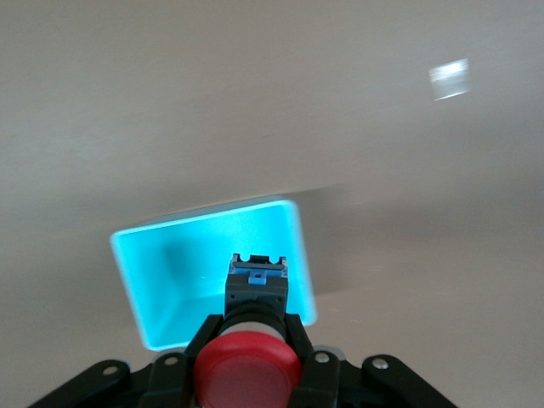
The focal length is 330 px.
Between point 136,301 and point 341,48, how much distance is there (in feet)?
0.92

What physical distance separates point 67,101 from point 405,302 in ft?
1.27

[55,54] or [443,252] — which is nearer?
[55,54]

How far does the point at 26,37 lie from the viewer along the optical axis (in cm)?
28.7

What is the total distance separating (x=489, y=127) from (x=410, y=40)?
0.11m

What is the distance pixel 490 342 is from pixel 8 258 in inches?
20.35

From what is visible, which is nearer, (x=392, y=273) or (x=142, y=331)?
(x=142, y=331)

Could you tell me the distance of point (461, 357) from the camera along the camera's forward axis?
36.2cm

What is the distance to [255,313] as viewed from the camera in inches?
5.56

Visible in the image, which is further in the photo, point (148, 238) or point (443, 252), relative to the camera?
point (443, 252)

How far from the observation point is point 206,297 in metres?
0.34

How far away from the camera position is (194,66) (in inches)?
11.59

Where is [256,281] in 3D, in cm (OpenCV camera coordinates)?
(-0.9, 3.5, 15.8)

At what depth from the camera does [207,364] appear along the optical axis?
0.367 ft

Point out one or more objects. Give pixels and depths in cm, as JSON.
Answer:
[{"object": "red button", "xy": [247, 373], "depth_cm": 11.3}]

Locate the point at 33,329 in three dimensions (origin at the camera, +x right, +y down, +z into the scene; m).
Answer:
(-0.258, 0.130, 0.349)

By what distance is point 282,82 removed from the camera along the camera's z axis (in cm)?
29.8

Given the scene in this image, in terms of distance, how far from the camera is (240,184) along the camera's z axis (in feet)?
1.04
